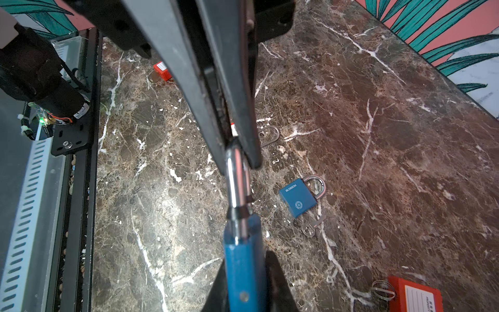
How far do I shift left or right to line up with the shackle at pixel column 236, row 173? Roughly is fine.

3 mm left.

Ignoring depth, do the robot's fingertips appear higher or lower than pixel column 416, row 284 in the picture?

Higher.

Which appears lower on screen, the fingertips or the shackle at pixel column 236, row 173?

The fingertips.

